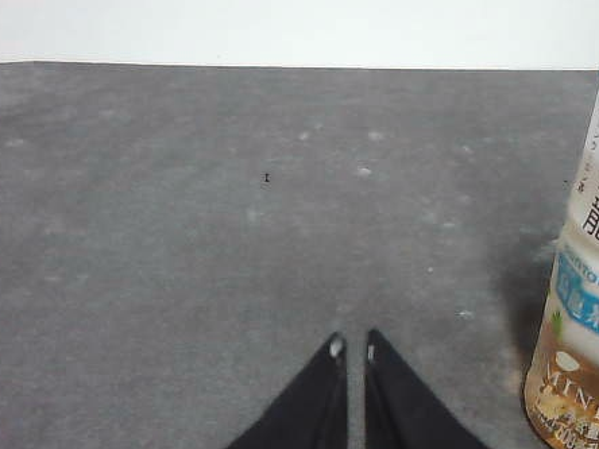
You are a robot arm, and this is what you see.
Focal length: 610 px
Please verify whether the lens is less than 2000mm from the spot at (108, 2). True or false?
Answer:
True.
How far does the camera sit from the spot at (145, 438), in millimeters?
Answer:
274mm.
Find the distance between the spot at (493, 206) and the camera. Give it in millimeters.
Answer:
432mm.
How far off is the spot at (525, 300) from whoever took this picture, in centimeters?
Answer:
34.3cm.
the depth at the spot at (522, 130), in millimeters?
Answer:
551mm.
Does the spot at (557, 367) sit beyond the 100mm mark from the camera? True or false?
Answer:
True.
